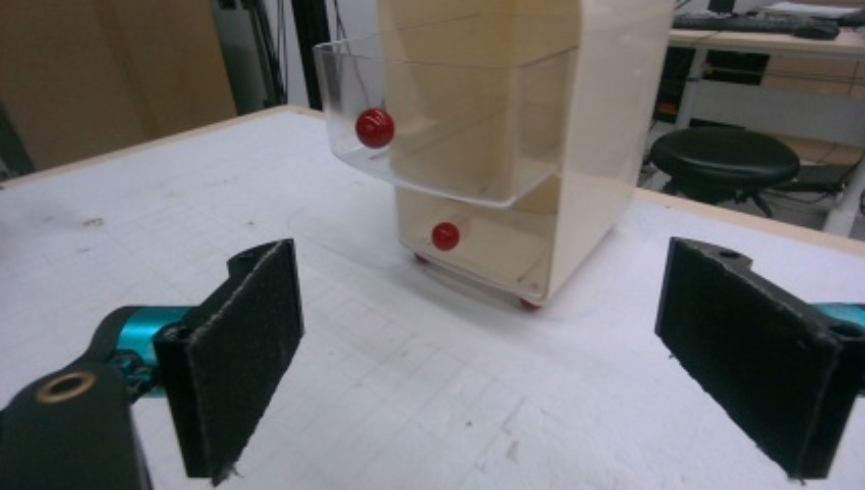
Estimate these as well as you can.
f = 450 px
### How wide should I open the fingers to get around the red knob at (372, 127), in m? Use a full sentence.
The physical width of the red knob at (372, 127) comes out to 0.019m.

